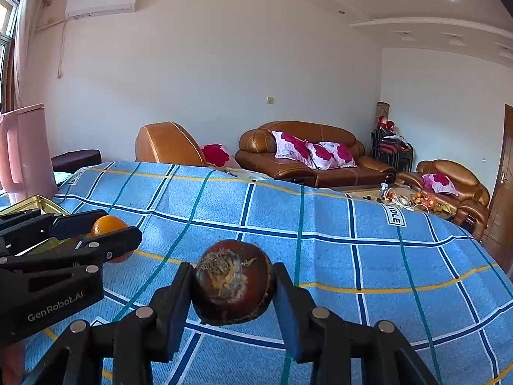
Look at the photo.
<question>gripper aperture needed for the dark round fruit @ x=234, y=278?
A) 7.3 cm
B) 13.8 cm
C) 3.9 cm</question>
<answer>C</answer>
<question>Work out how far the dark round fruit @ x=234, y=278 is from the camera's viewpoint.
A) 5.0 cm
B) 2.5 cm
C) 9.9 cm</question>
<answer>C</answer>
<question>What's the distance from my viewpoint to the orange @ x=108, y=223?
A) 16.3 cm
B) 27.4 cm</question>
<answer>A</answer>
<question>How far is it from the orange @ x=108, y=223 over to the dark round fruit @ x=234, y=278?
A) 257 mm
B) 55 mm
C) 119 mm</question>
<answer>C</answer>
